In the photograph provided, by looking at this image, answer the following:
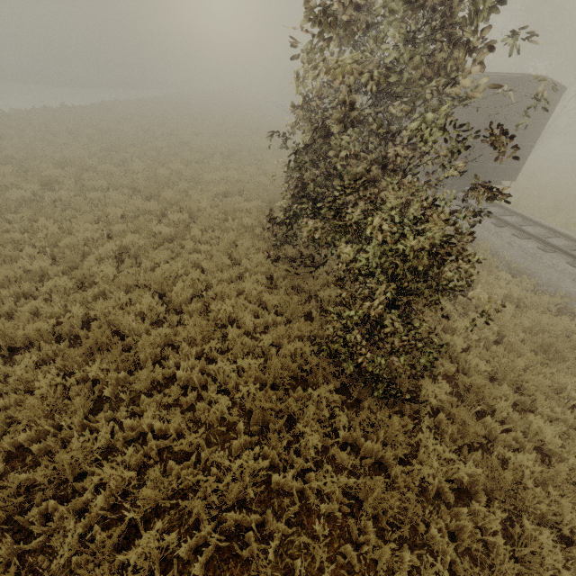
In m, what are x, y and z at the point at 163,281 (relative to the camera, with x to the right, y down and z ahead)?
(-3.12, -0.17, 7.20)

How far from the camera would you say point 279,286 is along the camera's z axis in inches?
307

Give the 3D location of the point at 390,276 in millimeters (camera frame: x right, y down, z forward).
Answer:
(1567, -173, 4418)

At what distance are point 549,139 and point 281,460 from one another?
105ft

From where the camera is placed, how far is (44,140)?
1662 centimetres

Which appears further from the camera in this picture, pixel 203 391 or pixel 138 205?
pixel 138 205

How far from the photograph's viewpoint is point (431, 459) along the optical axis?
4.59 m

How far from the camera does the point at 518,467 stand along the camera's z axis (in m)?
4.48

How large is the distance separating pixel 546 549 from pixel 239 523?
409cm

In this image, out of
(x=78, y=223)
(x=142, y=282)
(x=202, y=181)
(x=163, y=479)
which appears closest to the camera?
(x=163, y=479)

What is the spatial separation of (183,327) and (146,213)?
6792 millimetres

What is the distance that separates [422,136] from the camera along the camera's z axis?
3.38 meters

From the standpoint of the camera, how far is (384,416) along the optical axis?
4.86 meters

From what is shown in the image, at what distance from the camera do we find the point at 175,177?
14.0m

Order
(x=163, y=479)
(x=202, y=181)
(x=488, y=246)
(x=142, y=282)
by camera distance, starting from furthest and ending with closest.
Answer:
(x=202, y=181) → (x=488, y=246) → (x=142, y=282) → (x=163, y=479)

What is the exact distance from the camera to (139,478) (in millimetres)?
4180

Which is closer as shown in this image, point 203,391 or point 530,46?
point 203,391

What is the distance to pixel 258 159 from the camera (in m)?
17.8

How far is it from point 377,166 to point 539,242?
976cm

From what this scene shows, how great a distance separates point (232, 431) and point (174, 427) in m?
0.94

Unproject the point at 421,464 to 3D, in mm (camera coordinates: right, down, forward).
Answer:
(2119, 2804, 4566)

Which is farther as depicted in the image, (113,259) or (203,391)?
(113,259)
